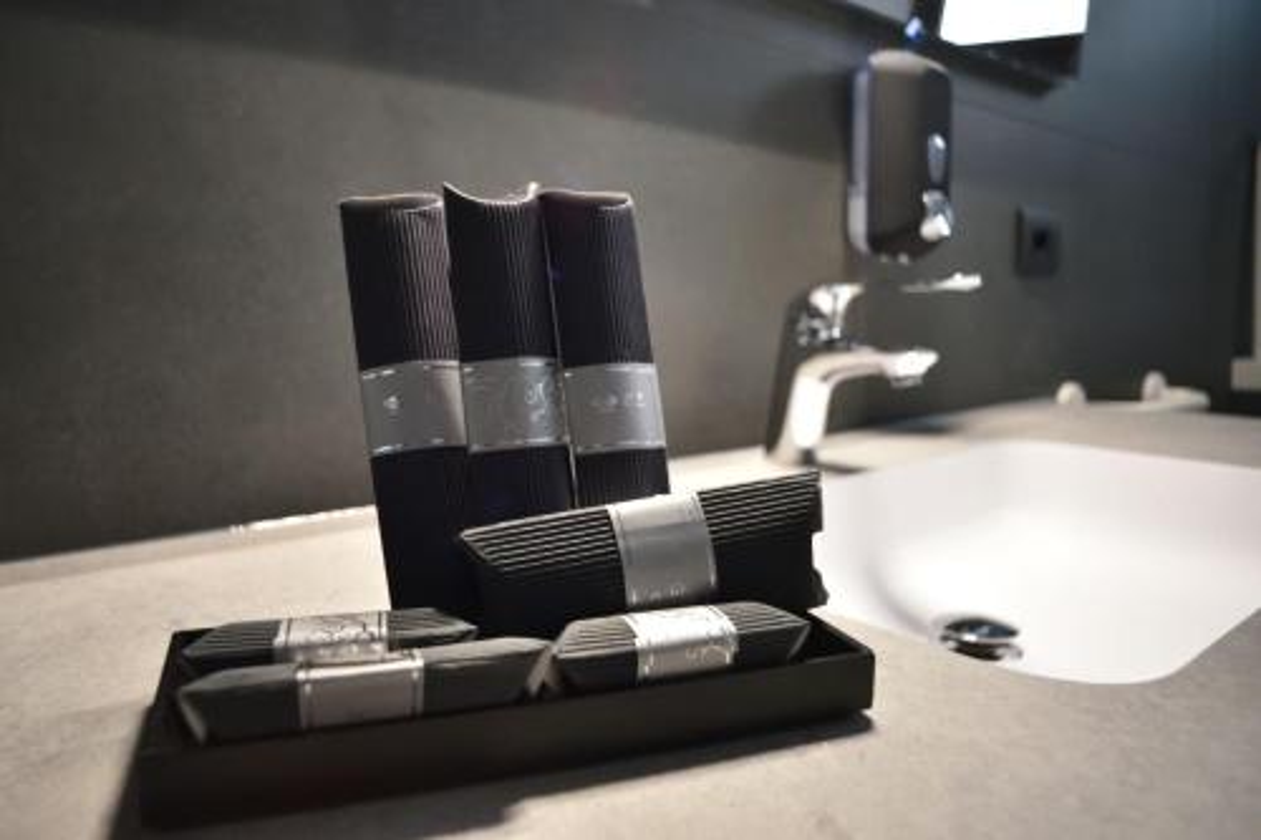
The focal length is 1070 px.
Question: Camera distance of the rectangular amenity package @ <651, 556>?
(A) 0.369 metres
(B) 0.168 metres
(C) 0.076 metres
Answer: A

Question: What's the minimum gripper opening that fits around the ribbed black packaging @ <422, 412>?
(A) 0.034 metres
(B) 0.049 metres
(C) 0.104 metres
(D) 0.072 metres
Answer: A

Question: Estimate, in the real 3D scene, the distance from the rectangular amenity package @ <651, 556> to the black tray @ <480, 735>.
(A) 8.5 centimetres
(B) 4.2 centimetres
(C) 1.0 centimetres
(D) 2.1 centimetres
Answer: A

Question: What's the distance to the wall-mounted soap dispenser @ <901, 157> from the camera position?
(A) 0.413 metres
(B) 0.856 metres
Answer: B

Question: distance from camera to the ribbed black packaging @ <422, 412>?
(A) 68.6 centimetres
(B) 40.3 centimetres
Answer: B

